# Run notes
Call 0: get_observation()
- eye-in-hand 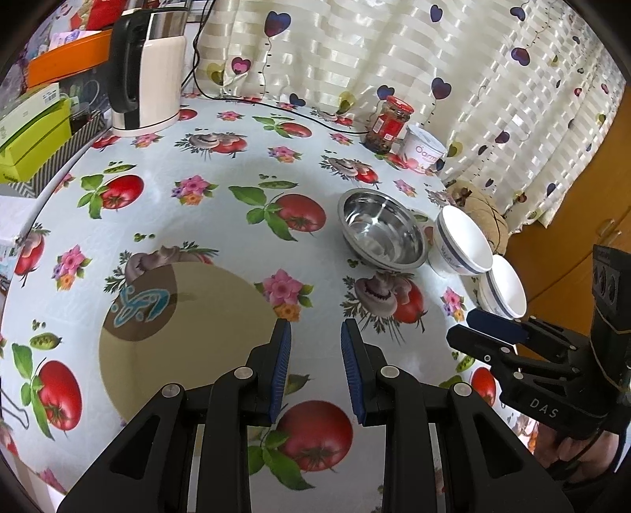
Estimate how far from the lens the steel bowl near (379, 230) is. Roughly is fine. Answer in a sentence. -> Relative to the camera, the steel bowl near (379, 230) sits at a depth of 0.32m.
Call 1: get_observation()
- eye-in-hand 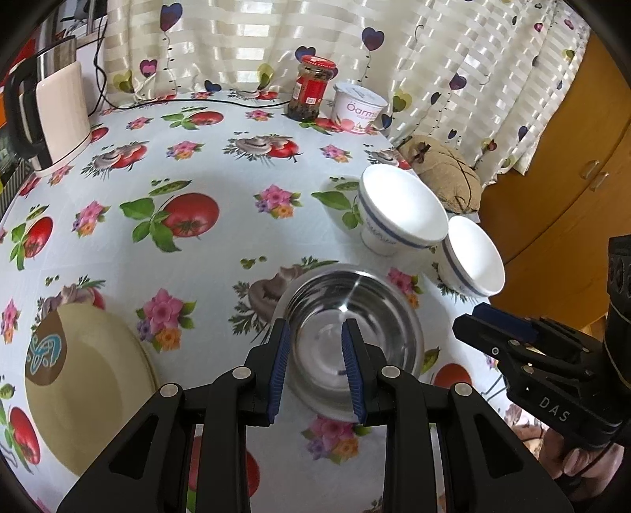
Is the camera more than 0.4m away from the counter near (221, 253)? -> no
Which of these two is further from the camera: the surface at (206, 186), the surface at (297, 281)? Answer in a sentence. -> Comparing how far the surface at (206, 186) and the surface at (297, 281) are from the camera, the farther is the surface at (206, 186).
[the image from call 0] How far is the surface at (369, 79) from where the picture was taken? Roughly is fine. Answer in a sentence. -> Looking through the camera, the surface at (369, 79) is about 0.44m away.
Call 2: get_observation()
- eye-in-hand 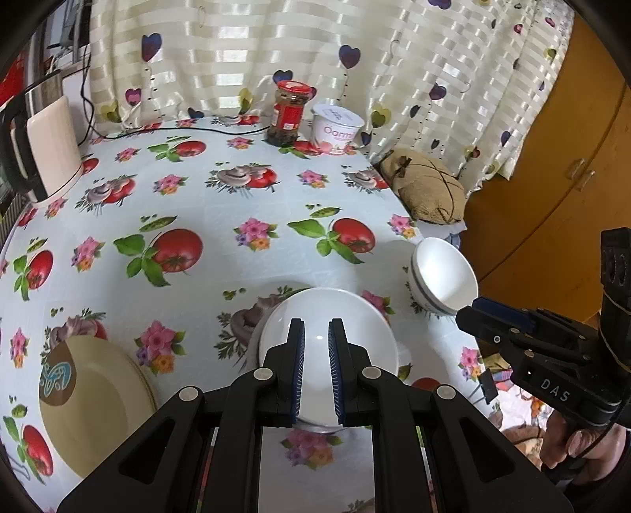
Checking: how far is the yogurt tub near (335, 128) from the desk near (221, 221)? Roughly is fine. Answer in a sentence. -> The estimated distance from the desk near (221, 221) to the yogurt tub near (335, 128) is 0.30m.
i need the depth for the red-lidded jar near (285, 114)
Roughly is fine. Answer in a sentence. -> The camera is separated from the red-lidded jar near (285, 114) by 0.39m.
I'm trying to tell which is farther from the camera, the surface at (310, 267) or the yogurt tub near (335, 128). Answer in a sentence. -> From the camera's viewpoint, the farther of the surface at (310, 267) and the yogurt tub near (335, 128) is the yogurt tub near (335, 128).
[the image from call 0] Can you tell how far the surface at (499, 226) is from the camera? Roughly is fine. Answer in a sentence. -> The camera sees the surface at (499, 226) at a depth of 0.63m.
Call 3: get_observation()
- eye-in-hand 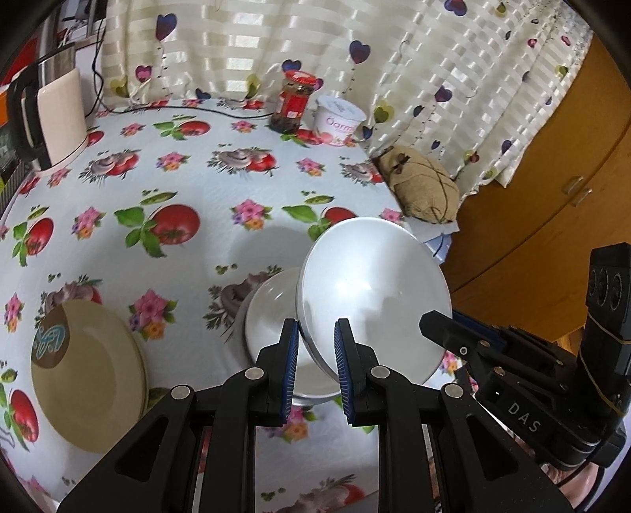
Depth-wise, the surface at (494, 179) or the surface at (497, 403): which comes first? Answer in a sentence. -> Checking the surface at (494, 179) against the surface at (497, 403), the one with less depth is the surface at (497, 403).
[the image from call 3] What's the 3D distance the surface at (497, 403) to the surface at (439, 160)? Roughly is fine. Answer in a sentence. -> The distance separating the surface at (497, 403) and the surface at (439, 160) is roughly 0.98m.
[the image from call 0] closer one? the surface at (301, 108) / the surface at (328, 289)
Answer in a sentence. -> Measured from the camera, the closer of the surface at (301, 108) and the surface at (328, 289) is the surface at (328, 289).
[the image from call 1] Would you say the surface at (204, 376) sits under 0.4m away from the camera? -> yes
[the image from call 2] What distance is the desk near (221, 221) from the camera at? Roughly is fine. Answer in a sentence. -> The z-distance from the camera to the desk near (221, 221) is 0.30m.
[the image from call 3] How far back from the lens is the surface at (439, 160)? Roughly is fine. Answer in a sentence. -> The distance from the camera to the surface at (439, 160) comes out to 0.81m.
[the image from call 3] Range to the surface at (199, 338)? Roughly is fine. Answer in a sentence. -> The range from the camera to the surface at (199, 338) is 0.22m.
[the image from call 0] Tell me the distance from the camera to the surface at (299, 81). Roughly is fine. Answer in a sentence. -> From the lens, the surface at (299, 81) is about 0.45m away.
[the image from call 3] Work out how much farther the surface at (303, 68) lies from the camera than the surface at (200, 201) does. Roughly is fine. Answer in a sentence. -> Compared with the surface at (200, 201), the surface at (303, 68) is farther from the lens by 0.12m.
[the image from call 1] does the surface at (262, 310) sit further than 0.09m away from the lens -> yes
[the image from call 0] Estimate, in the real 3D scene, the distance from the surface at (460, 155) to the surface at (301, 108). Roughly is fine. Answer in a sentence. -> The distance of the surface at (460, 155) from the surface at (301, 108) is about 0.50m.
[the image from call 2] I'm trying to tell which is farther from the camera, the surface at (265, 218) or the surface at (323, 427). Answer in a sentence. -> Of the pair the surface at (265, 218) and the surface at (323, 427), the one farther out is the surface at (265, 218).
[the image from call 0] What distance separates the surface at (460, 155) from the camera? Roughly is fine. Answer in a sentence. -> The camera sees the surface at (460, 155) at a depth of 0.60m.
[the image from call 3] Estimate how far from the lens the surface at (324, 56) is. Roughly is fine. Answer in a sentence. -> The camera sees the surface at (324, 56) at a depth of 0.41m.
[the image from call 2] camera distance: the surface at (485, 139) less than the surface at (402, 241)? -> no
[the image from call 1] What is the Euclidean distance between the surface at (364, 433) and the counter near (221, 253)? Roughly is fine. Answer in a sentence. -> The segment joining the surface at (364, 433) and the counter near (221, 253) has a length of 0.21m.
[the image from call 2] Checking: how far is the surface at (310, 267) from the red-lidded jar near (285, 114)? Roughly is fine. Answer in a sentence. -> Between the surface at (310, 267) and the red-lidded jar near (285, 114), the distance is 0.30m.
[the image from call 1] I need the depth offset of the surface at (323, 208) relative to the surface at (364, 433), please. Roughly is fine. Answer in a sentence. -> Relative to the surface at (364, 433), the surface at (323, 208) is further back by 0.12m.
